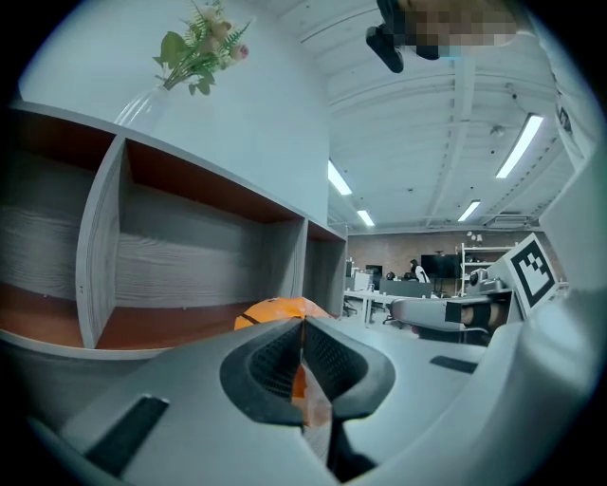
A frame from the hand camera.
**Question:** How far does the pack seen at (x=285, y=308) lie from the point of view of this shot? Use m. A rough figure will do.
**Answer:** ~0.11 meters

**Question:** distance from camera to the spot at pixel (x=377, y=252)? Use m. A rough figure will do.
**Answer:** ~4.42 meters

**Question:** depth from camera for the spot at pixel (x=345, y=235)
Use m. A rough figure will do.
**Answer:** ~0.50 meters

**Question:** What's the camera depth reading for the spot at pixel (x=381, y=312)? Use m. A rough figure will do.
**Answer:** ~3.33 meters

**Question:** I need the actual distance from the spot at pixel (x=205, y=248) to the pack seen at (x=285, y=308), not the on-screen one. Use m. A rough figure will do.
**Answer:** ~0.23 meters

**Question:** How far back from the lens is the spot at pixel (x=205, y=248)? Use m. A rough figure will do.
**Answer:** ~0.25 meters

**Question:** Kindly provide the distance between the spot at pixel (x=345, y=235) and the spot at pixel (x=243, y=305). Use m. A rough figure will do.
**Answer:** ~0.39 meters

